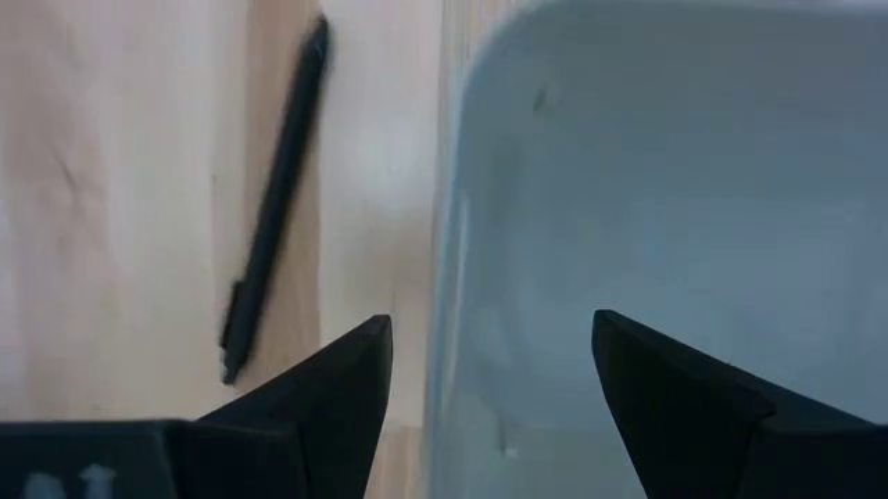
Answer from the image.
can u tell if the white bin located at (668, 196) is left or right of gripper right
Distance from the end of the fingers to the black pen, please. Use metres. 0.111 m
In the gripper frame, how far must I translate up or down so I'm aligned with the white bin? Use metres. up by 0.019 m
